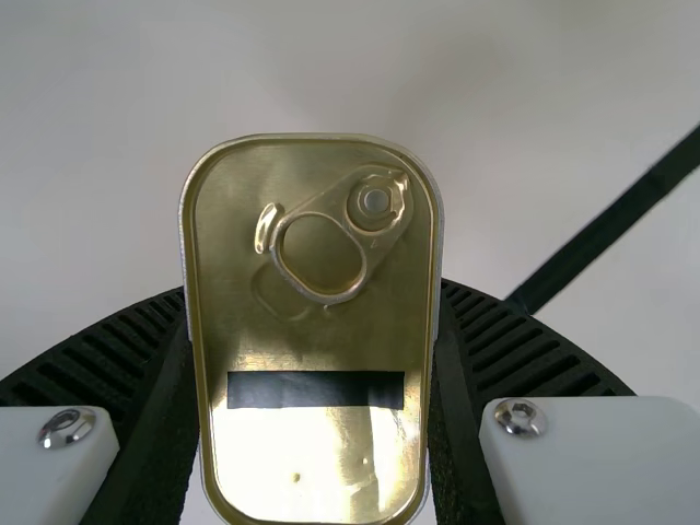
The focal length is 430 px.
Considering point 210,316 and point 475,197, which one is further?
point 475,197

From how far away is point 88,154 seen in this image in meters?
0.238

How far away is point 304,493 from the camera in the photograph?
0.097m

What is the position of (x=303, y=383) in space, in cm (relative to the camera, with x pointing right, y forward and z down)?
(-1.0, 9.4, 2.7)

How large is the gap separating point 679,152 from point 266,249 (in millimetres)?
260

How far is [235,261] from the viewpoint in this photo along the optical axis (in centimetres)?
9.1

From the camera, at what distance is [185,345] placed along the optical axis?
91mm

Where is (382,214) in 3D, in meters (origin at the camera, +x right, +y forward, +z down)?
(0.007, 0.090, -0.010)

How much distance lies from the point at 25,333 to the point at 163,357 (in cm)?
22.8

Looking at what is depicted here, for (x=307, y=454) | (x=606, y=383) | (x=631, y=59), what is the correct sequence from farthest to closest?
(x=631, y=59) > (x=307, y=454) > (x=606, y=383)

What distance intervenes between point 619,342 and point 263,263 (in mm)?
248

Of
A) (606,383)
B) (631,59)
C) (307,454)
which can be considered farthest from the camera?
(631,59)

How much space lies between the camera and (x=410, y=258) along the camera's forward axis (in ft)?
0.299

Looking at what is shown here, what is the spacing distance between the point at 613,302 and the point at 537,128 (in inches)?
4.39

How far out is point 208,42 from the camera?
0.231 metres

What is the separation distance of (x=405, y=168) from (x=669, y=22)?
0.242m

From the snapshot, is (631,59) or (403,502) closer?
(403,502)

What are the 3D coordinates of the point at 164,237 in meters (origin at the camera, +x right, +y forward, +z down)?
(-0.106, 0.244, -0.014)

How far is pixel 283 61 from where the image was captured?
23.2cm

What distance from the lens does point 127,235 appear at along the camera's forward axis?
0.244m

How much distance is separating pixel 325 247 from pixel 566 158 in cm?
20.4

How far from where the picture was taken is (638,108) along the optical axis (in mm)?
237

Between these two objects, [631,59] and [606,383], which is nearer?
[606,383]
